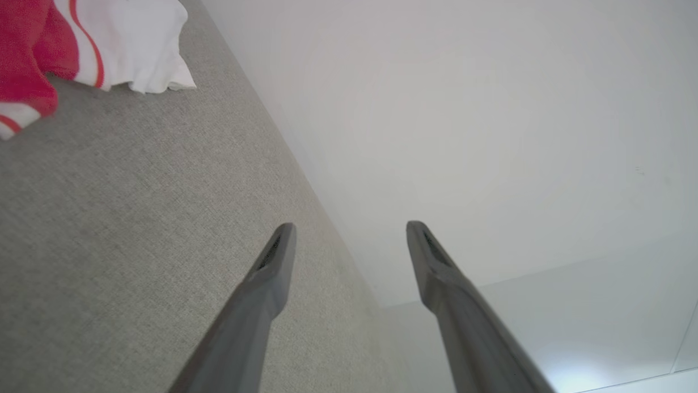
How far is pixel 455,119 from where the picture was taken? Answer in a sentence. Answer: The camera is 523 millimeters from pixel 455,119.
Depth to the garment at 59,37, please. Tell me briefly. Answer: Estimated at 130 millimeters.
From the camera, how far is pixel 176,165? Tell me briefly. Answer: Approximately 206 millimeters.
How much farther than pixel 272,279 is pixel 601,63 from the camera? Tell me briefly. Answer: Around 379 millimeters deeper.
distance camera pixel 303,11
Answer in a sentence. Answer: Its depth is about 423 millimeters.
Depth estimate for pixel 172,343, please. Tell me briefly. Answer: About 164 millimeters from the camera.
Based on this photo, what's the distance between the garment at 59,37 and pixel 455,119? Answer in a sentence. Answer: It comes to 526 millimeters.
